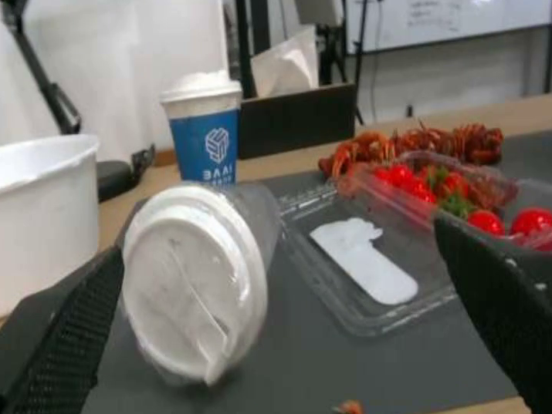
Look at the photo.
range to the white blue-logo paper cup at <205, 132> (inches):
15.2
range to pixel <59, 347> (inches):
3.1
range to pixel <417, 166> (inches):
18.1
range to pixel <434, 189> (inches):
15.0
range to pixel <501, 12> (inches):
102.5
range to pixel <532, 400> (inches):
3.4
